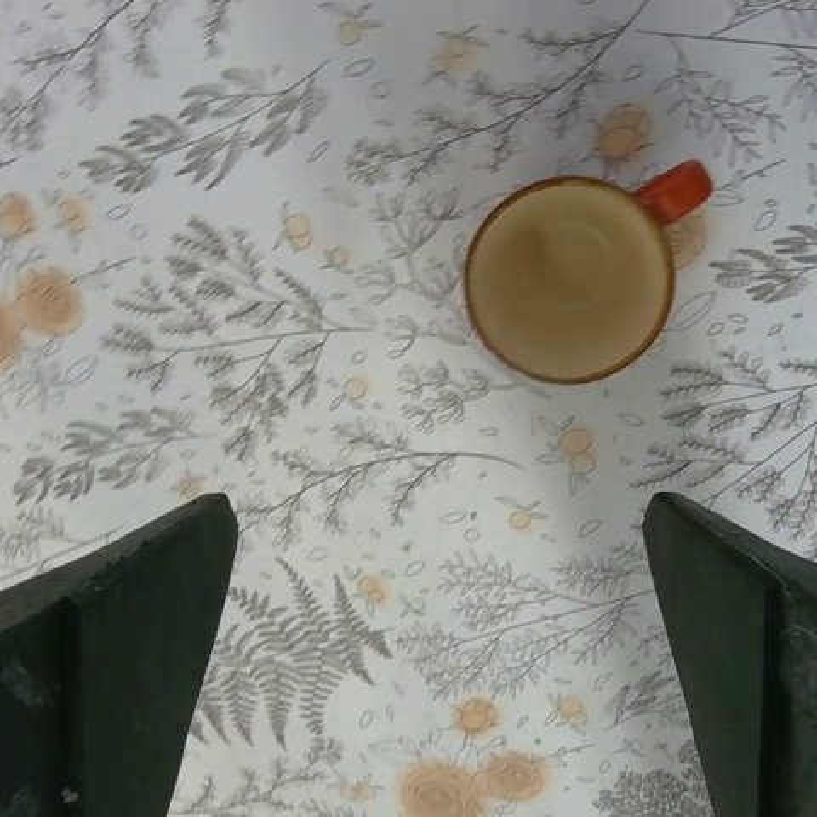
(1) What's the range from the camera to the mug near (x=569, y=256) (m)? Round it. Digits only.
Solution: 0.23
(2) How far do the fingertips need to slide left or right to match up with the mug near (x=569, y=256) (m)? Round it.
Solution: 0.04 to the right
